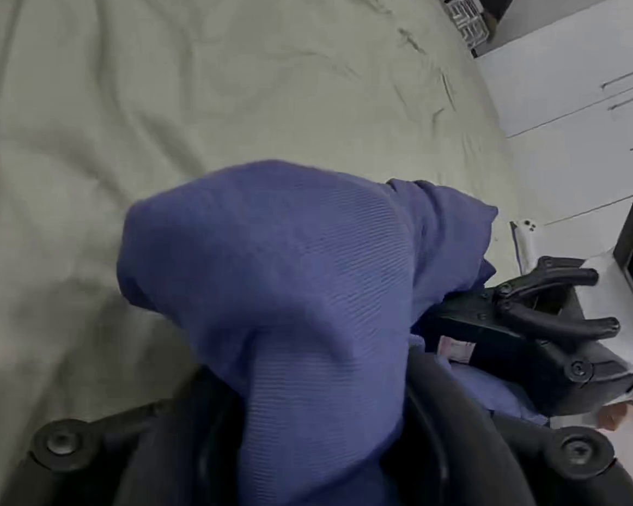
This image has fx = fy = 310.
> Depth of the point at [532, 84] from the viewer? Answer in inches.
42.1
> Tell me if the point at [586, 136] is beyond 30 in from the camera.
Yes.
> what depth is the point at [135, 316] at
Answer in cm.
7.9
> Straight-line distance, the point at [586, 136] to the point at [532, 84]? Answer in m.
0.363
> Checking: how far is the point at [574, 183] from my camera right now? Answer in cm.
103.6
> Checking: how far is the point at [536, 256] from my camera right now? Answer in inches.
24.3
